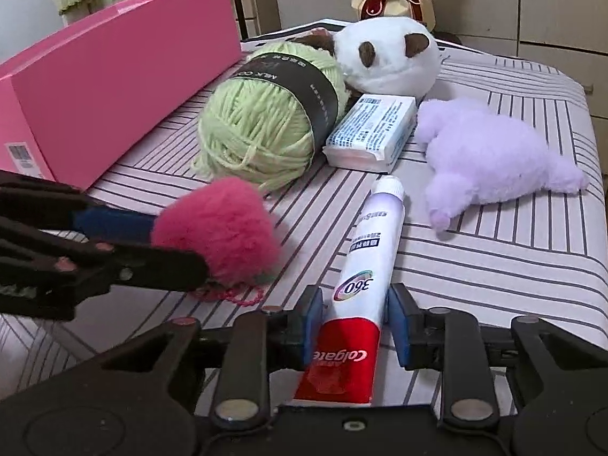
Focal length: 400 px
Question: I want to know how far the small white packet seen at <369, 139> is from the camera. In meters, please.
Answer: 0.241 m

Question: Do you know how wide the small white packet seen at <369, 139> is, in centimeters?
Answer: 4.4 cm

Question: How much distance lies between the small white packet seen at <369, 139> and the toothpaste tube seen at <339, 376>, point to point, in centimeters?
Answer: 15.5 cm

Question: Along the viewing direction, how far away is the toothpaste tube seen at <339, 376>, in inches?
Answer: 4.7 in

